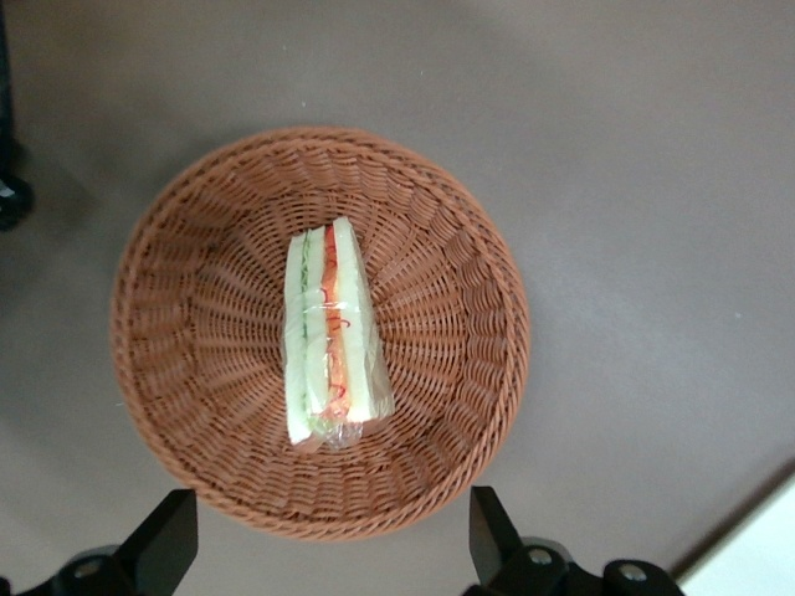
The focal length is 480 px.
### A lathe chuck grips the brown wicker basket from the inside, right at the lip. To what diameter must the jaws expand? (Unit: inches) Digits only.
10.8

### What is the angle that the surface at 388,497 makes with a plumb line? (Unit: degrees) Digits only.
33

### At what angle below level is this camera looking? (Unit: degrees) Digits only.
82

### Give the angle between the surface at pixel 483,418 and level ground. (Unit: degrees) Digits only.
66

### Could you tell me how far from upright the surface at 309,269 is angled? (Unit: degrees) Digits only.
38

